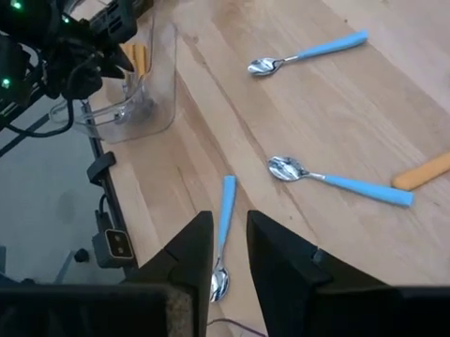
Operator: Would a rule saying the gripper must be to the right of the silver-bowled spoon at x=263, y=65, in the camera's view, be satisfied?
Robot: no
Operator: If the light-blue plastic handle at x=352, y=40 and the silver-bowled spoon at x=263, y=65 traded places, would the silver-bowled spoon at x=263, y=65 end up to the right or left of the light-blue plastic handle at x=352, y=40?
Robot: right
